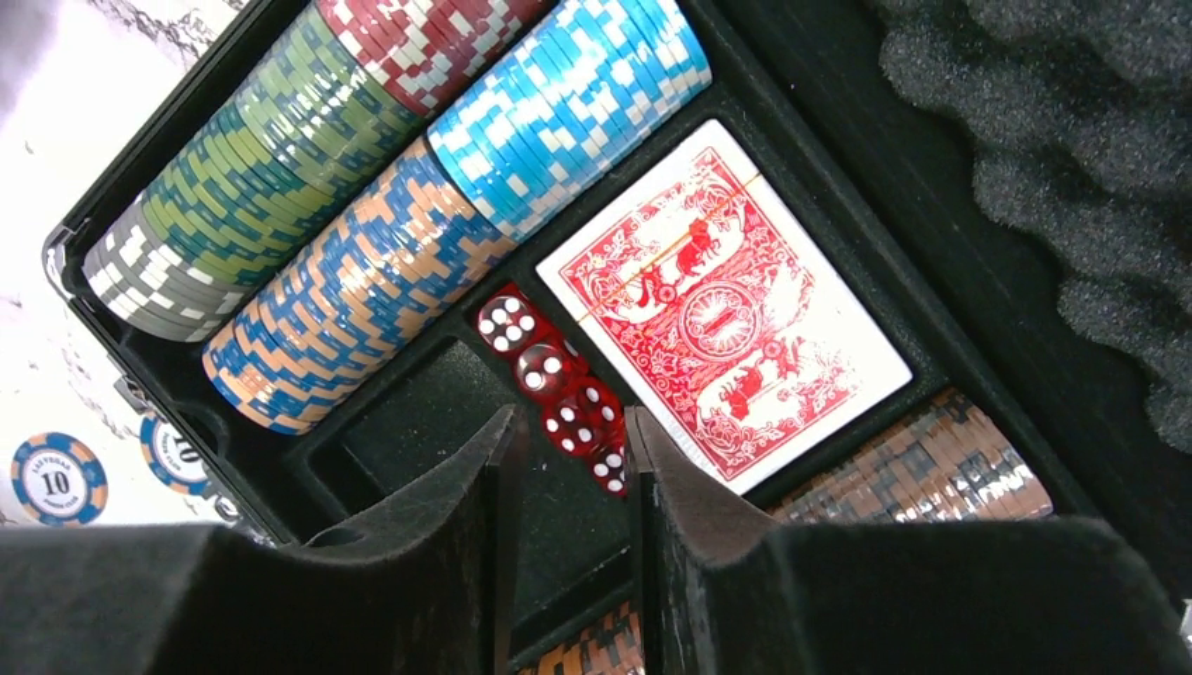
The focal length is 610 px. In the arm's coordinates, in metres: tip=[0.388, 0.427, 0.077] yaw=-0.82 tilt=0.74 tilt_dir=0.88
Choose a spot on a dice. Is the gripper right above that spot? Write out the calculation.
Dice: at (510, 324)
Spot straight below the gripper: (595, 391)
Gap right in the image ~ -0.024 m
Gap up in the image ~ 0.020 m
Image right, in the arm's axes = (cos(yaw), sin(yaw)) = (cos(-0.82), sin(-0.82)) = (0.682, -0.731)
Image up, in the arm's axes = (-sin(yaw), cos(yaw)) = (0.731, 0.682)
Move = gap right * image right + gap up * image up = -0.024 * (0.682, -0.731) + 0.020 * (0.731, 0.682) = (-0.002, 0.031) m
Target = tip + move = (0.388, 0.427) + (-0.002, 0.031) = (0.386, 0.458) m
Length of the move = sqrt((-0.002)**2 + 0.031**2) = 0.031 m
Lined up (within 0.02 m)? 0.031 >= 0.02, so no
